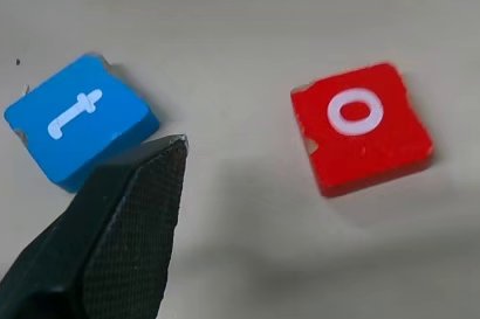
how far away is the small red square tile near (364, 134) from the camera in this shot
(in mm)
118
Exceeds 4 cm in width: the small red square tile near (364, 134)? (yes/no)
No
